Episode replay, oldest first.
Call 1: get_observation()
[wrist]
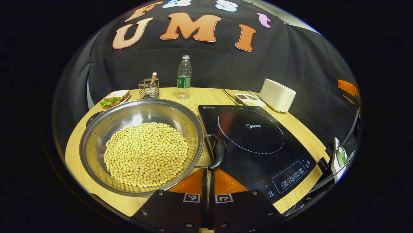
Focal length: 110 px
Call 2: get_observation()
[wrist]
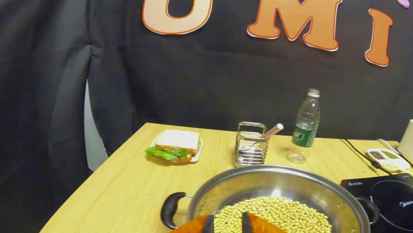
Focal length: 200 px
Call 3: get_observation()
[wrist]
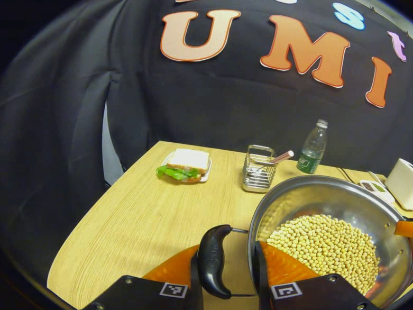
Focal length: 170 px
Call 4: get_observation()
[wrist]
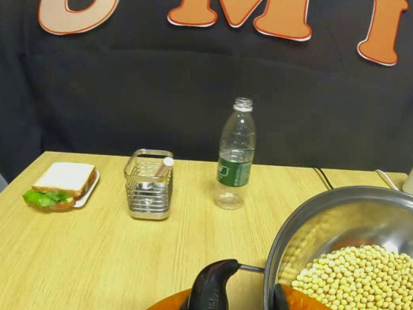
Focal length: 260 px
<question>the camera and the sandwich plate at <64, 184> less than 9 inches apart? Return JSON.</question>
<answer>{"answer": false}</answer>
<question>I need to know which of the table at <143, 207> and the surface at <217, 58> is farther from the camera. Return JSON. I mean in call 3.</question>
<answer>{"answer": "surface at <217, 58>"}</answer>
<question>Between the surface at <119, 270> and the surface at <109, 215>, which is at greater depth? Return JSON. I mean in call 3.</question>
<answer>{"answer": "surface at <109, 215>"}</answer>
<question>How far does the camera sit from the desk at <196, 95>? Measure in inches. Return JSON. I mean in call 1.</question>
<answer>{"answer_in": 21.7}</answer>
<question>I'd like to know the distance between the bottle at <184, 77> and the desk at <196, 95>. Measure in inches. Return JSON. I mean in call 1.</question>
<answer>{"answer_in": 6.0}</answer>
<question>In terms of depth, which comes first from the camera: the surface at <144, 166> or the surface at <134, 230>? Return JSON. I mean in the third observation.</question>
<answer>{"answer": "surface at <134, 230>"}</answer>
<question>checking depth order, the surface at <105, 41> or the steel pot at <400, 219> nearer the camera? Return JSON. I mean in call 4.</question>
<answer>{"answer": "steel pot at <400, 219>"}</answer>
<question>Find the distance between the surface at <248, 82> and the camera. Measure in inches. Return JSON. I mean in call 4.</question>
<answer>{"answer_in": 25.4}</answer>
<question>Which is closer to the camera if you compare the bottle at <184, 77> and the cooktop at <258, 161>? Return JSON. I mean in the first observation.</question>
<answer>{"answer": "cooktop"}</answer>
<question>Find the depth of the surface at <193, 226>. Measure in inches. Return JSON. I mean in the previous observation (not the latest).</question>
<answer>{"answer_in": 11.9}</answer>
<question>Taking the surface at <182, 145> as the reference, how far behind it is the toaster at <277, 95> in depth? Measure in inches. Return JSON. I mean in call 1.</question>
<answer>{"answer_in": 9.3}</answer>
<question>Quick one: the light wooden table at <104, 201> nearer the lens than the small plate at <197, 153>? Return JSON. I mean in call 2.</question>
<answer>{"answer": true}</answer>
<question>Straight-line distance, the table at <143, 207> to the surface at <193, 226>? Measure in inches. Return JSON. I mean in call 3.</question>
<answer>{"answer_in": 4.5}</answer>
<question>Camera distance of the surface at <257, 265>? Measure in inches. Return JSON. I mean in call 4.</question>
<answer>{"answer_in": 13.8}</answer>
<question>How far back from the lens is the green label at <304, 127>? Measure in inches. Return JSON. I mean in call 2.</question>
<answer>{"answer_in": 18.9}</answer>
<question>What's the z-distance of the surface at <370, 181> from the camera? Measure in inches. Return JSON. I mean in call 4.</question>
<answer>{"answer_in": 23.7}</answer>
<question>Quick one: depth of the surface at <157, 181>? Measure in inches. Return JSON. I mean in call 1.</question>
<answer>{"answer_in": 5.3}</answer>
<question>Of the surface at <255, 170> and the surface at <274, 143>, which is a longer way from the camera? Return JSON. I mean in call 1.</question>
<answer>{"answer": "surface at <274, 143>"}</answer>
